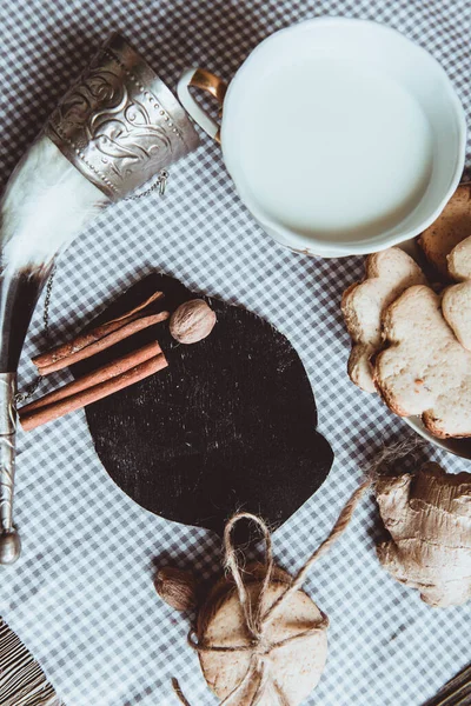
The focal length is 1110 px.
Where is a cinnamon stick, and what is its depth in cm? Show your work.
Pixel: (92, 393)
Opposite edges: (21, 425), (166, 360)
Apparent size = sqrt((166 - 21)**2 + (425 - 360)**2) = 159 px
Real size ~ 7.4 cm
Depth = focal length * real size / apparent size = 1110 * 7.4 / 159 = 51.7 cm
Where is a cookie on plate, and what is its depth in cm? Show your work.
Pixel: (372, 307)
Opposite edges: (351, 379), (396, 247)
Apparent size = sqrt((396 - 351)**2 + (379 - 247)**2) = 139 px
Real size ~ 6.2 cm
Depth = focal length * real size / apparent size = 1110 * 6.2 / 139 = 49.5 cm
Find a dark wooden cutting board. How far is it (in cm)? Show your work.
Pixel: (211, 420)
Opposite edges: (93, 321), (307, 498)
Apparent size = sqrt((307 - 93)**2 + (498 - 321)**2) = 278 px
Real size ~ 13.3 cm
Depth = focal length * real size / apparent size = 1110 * 13.3 / 278 = 53.1 cm
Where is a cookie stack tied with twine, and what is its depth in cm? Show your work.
Pixel: (259, 625)
Opposite edges: (233, 705), (367, 479)
Apparent size = sqrt((367 - 233)**2 + (705 - 479)**2) = 263 px
Real size ~ 12.2 cm
Depth = focal length * real size / apparent size = 1110 * 12.2 / 263 = 51.5 cm
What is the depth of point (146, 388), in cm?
53.1
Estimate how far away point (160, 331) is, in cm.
53.2
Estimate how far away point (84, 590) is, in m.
0.530
